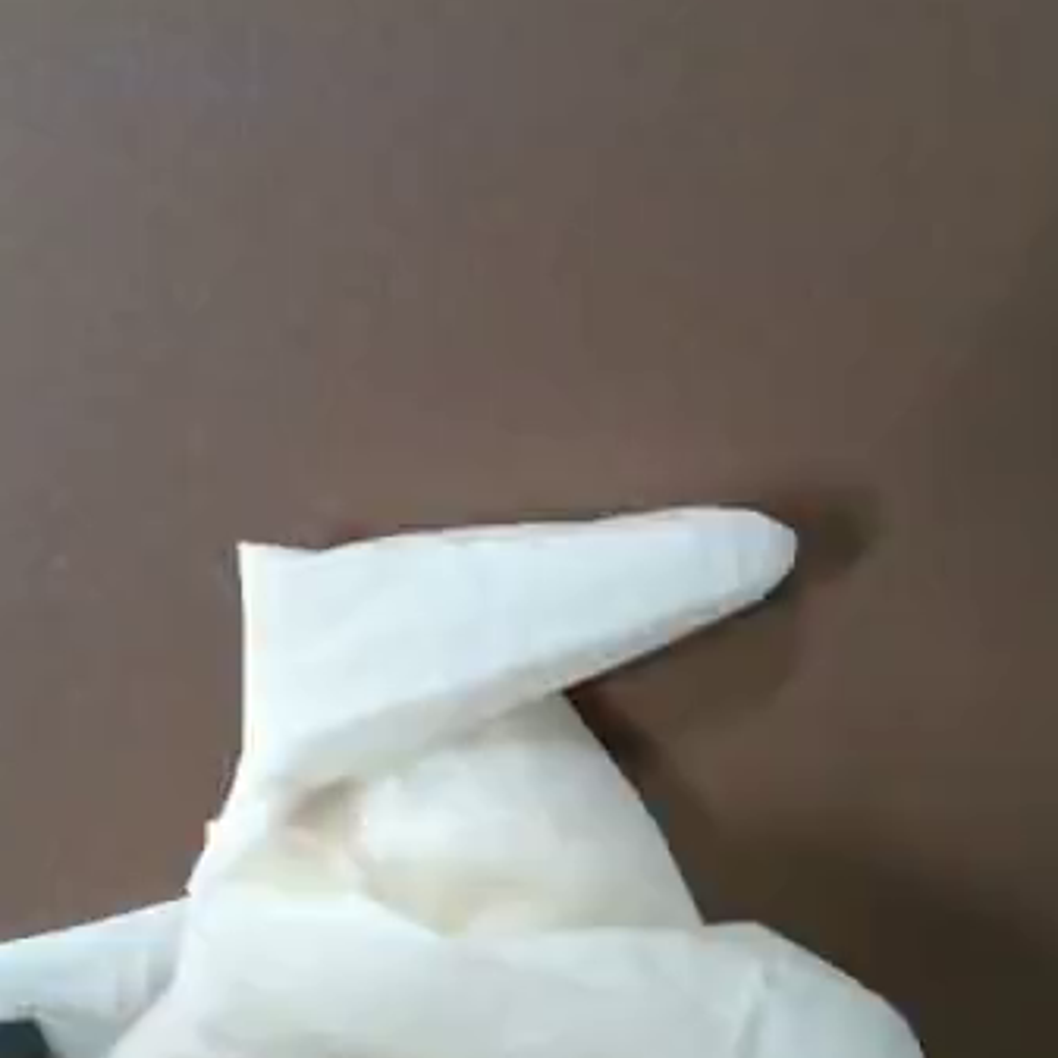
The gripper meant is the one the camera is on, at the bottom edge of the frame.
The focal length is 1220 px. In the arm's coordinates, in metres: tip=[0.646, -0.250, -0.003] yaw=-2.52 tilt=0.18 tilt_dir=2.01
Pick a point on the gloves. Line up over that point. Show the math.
Gloves: pixel (469, 949)
Spot straight below the gripper: (405, 1030)
Gap right in the image ≈ 0.010 m
Gap up in the image ≈ 0.033 m
Image right, in the arm's axes = (cos(yaw), sin(yaw)) = (cos(-2.52), sin(-2.52)) = (-0.813, -0.582)
Image up, in the arm's axes = (-sin(yaw), cos(yaw)) = (0.582, -0.813)
Move = gap right × image right + gap up × image up = 0.010 × (-0.813, -0.582) + 0.033 × (0.582, -0.813) = (0.011, -0.033) m
Target = tip + move = (0.646, -0.250) + (0.011, -0.033) = (0.657, -0.283) m
Distance to move = √(0.011² + (-0.033)²) = 0.035 m
Lined up before moving (within 0.02 m)? 0.035 ≥ 0.02, so no
